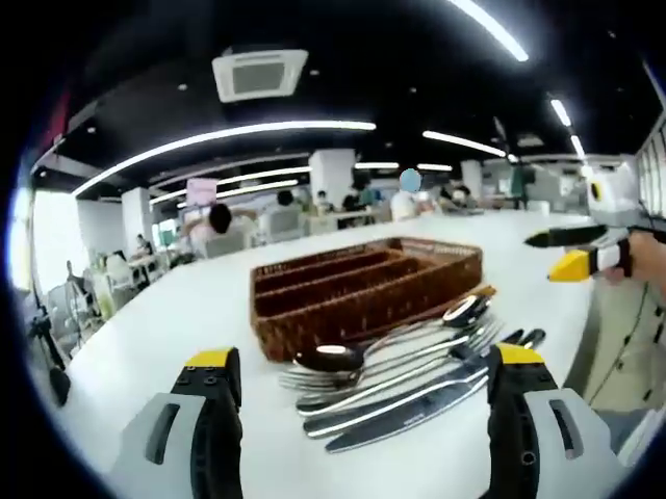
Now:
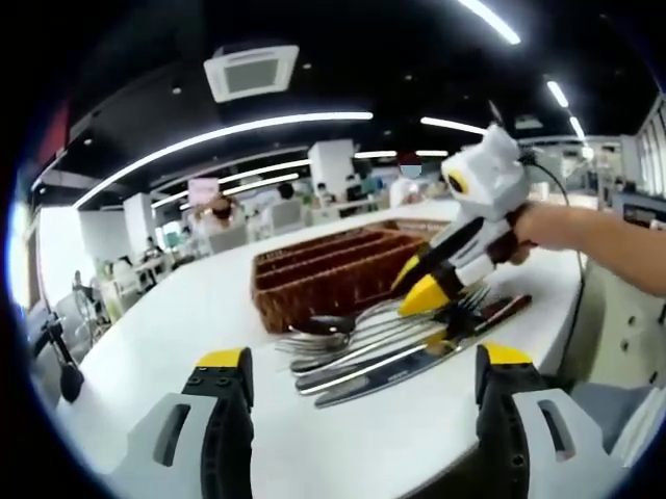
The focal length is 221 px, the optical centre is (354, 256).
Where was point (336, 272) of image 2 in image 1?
[343, 300]
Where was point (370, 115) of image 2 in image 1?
[373, 126]
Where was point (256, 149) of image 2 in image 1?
[258, 152]
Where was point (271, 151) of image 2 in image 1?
[272, 155]
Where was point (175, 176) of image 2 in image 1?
[175, 173]
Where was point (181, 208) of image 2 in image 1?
[178, 206]
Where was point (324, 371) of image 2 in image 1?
[332, 411]
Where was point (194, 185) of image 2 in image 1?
[192, 185]
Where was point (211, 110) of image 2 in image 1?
[216, 110]
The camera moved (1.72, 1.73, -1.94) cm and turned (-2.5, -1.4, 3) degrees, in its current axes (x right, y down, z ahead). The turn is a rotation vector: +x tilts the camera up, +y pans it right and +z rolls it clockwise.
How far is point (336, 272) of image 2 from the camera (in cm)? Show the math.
Match in image 1: (343, 300)
Lens distortion: small
Corrected for the turn = (343, 300) rotated by (2.5, 1.4, -3) degrees = (351, 290)
Shift in y = 290 − 272 = 18 px
Pixels from centre = 290 − 256 = 34 px
Depth = (focal length × move down − pixels from centre × move ahead) ÷ shift = (221 × 1.73 − 34 × (-1.94)) ÷ 18 = (382.33 − (-65.96)) ÷ 18 = 448.29 ÷ 18 = 24.9 cm
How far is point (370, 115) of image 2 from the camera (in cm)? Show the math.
Match in image 1: (373, 126)
Lens distortion: too large to triangulate
Depth by eye ≈ 335.6 cm
